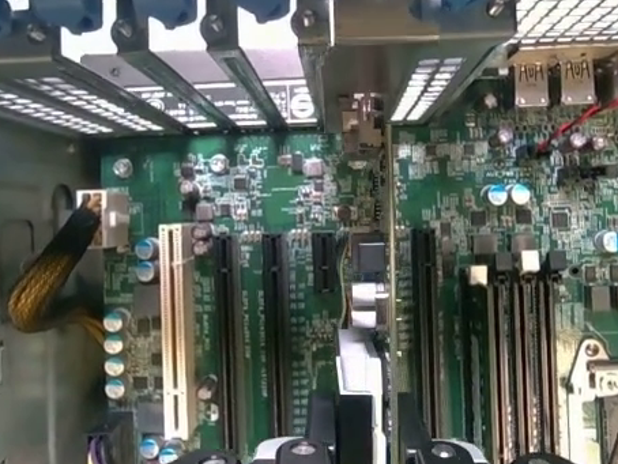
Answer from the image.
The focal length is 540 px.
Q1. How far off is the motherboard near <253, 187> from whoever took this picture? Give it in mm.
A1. 229 millimeters.

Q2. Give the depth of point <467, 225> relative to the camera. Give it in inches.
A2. 8.8 inches.

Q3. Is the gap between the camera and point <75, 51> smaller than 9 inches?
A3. Yep.

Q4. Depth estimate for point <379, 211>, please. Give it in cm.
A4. 22.5 centimeters.

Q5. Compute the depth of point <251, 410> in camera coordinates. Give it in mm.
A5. 230 millimeters.

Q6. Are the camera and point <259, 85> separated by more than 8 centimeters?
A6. Yep.

